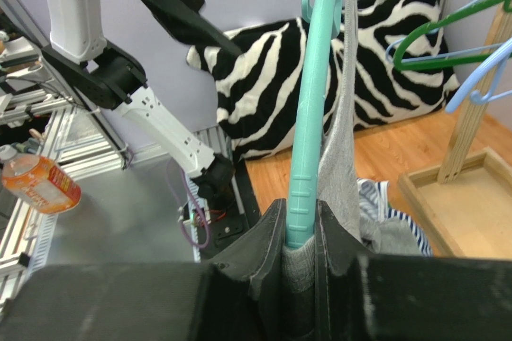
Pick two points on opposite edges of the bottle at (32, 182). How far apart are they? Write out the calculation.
True size ≈ 11.1 cm
Endpoints: (22, 199), (49, 159)
Size in pixels = √((49 − 22)² + (199 − 159)²) = 48 px
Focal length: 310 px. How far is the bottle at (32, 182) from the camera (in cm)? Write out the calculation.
Depth = focal length × true size ÷ size in pixels = 310 × 11.1 ÷ 48 = 71.7 cm
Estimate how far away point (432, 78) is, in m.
0.84
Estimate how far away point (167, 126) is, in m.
0.59
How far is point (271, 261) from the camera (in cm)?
7.7
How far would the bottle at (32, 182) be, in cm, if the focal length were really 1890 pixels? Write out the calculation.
Depth = focal length × true size ÷ size in pixels = 1890 × 11.1 ÷ 48 = 437.1 cm
